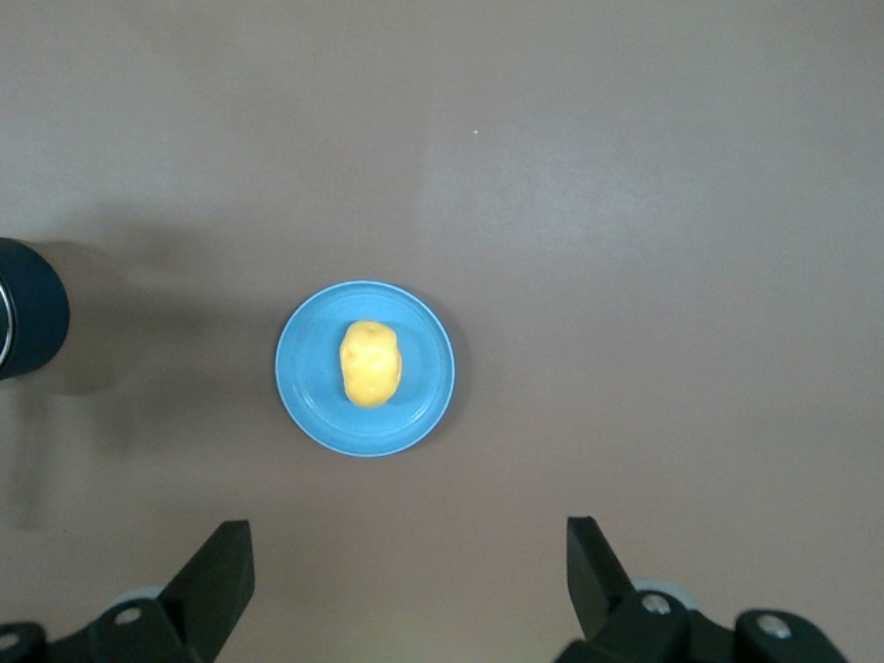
Query: Which way, and how far, should the hand shift sideways to be centered on the yellow potato? Use a full sentence.
Result: With respect to the gripper tips, the lateral displacement of the yellow potato is 6.3 cm to the left.
Query: Along the tool's pointing axis, how far past the tip is the yellow potato? Use a full sentence.
Result: Only counting the approach direction, the yellow potato is forward of the fingertip plane by 39.0 cm.
